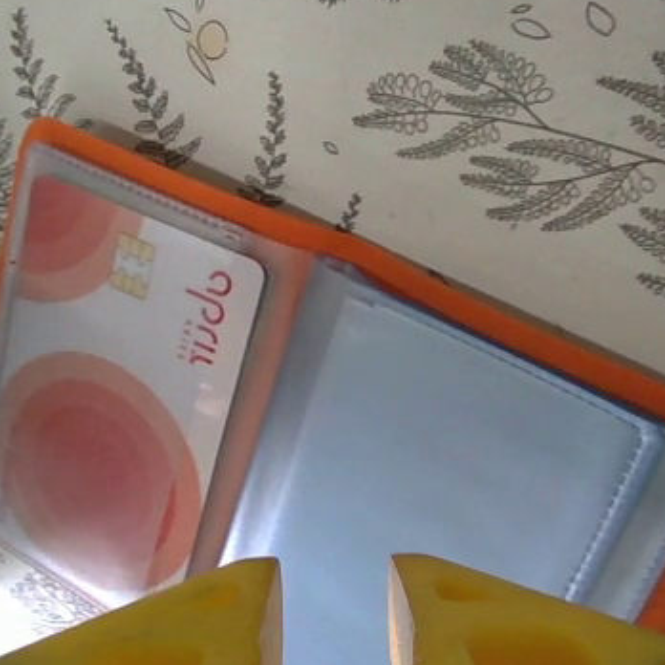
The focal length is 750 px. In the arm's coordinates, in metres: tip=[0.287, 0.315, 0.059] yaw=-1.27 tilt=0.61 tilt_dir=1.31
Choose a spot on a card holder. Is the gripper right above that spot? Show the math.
Card holder: pixel (407, 417)
Spot straight below the gripper: (447, 491)
Offset right in the picture ≈ -0.007 m
Offset up in the picture ≈ 0.012 m
Picture right, in the arm's axes = (cos(yaw), sin(yaw)) = (cos(-1.27), sin(-1.27)) = (0.296, -0.955)
Picture up, in the arm's axes = (-sin(yaw), cos(yaw)) = (0.955, 0.296)
Move = offset right × picture right + offset up × picture up = -0.007 × (0.296, -0.955) + 0.012 × (0.955, 0.296) = (0.009, 0.010) m
New position = tip + move = (0.287, 0.315) + (0.009, 0.010) = (0.296, 0.325) m
Distance to move = √(0.009² + 0.010²) = 0.013 m
Lined up (within 0.02 m)? 0.013 < 0.02, so yes
